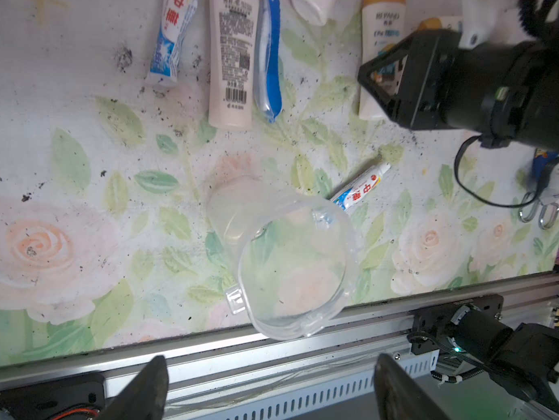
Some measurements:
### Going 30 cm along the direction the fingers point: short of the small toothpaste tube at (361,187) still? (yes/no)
no

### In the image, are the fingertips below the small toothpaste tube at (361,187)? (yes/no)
Yes.

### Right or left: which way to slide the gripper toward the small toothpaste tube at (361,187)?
The lateral correction needed for the small toothpaste tube at (361,187) is to the right.

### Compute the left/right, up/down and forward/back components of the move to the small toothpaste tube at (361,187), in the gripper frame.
Using the gripper's own axes, the move from the fingertips to the small toothpaste tube at (361,187) is 9.9 cm right, 2.3 cm down and 22.8 cm forward.

